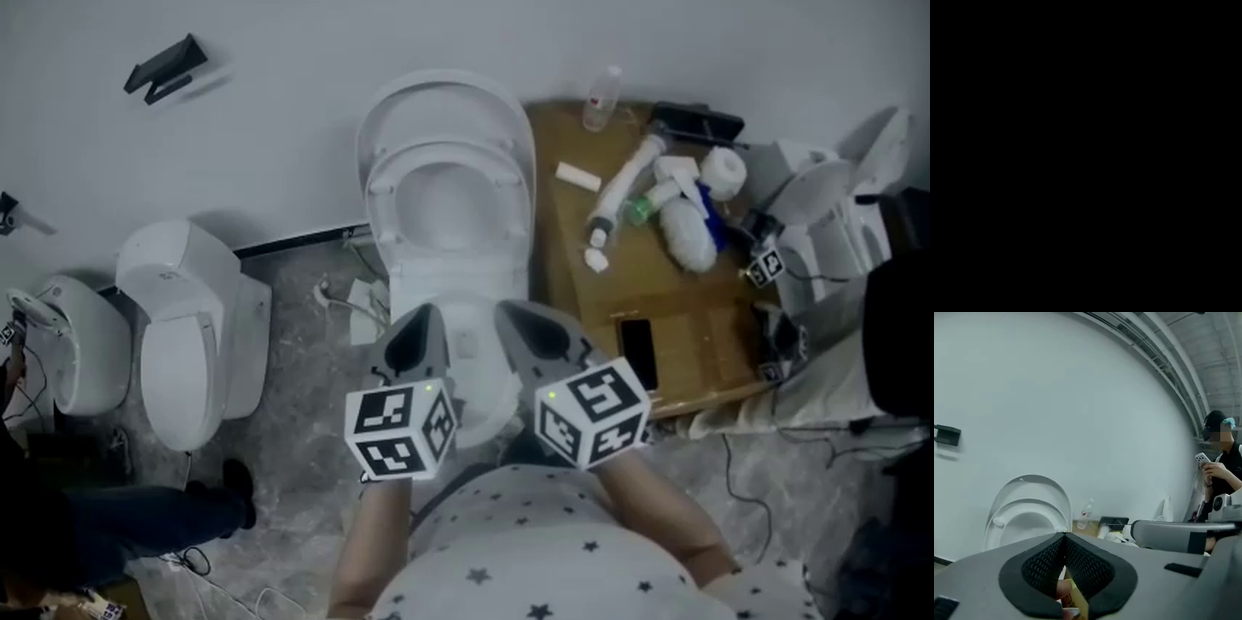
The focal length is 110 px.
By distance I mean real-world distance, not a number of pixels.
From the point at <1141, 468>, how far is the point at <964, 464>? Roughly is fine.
Just about 141 cm.
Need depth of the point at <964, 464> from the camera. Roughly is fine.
The camera is 40 cm from the point at <964, 464>.
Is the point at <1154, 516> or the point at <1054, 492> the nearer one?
The point at <1054, 492>, by the look of it.
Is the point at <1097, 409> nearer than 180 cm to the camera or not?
Yes.
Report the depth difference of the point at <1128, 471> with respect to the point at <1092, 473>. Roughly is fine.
The point at <1128, 471> sits 20 cm further back.
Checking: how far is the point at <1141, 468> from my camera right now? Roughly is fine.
Depth: 113 cm.
